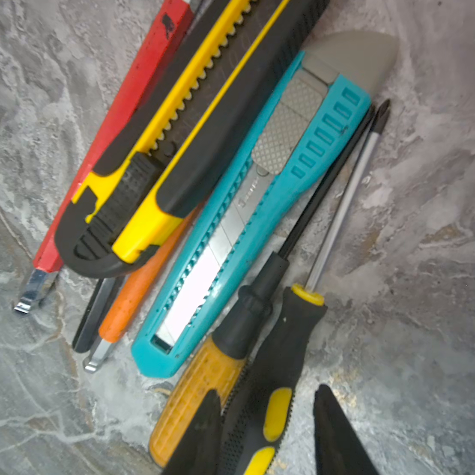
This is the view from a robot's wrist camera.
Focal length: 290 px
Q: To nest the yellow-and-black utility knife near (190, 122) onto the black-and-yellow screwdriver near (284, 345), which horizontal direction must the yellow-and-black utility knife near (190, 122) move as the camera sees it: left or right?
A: right
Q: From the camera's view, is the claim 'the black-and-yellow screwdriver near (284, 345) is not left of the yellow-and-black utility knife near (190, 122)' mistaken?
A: no
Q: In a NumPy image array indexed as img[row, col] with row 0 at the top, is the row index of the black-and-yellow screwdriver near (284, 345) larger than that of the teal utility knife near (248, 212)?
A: yes
